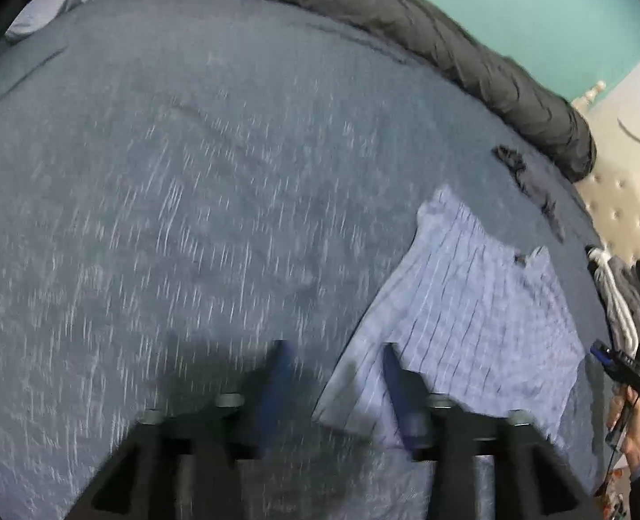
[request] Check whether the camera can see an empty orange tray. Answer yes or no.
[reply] No.
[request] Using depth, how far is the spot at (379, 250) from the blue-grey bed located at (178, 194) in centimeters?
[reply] Approximately 15.4 centimeters.
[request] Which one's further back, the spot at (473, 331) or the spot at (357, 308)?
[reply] The spot at (473, 331).
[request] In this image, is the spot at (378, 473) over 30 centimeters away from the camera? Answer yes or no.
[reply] No.
